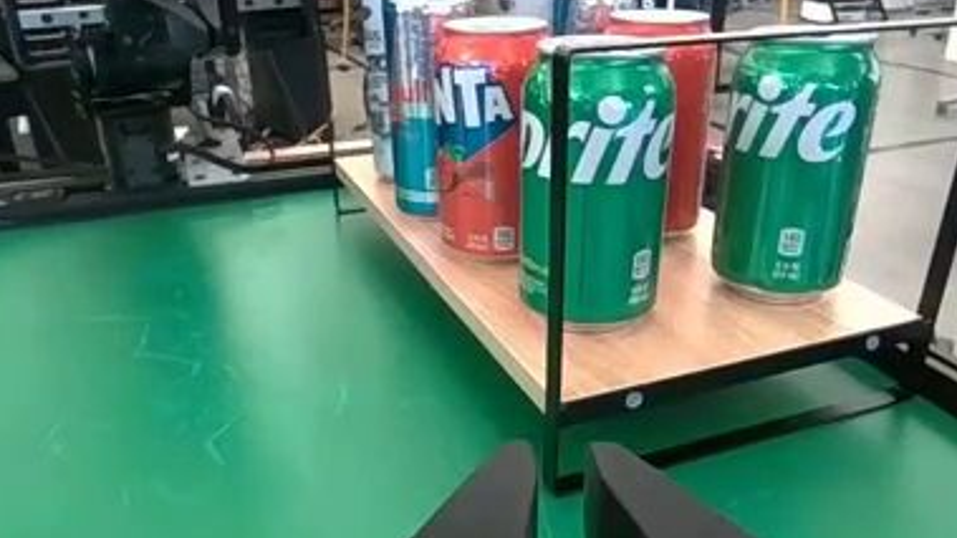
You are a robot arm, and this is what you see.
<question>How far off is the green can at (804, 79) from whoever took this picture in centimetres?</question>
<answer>Looks like 34.8 cm.</answer>
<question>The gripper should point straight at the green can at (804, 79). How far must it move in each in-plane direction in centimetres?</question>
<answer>12.6 cm to the right and 3.6 cm up.</answer>
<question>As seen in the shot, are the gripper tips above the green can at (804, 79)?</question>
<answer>No.</answer>
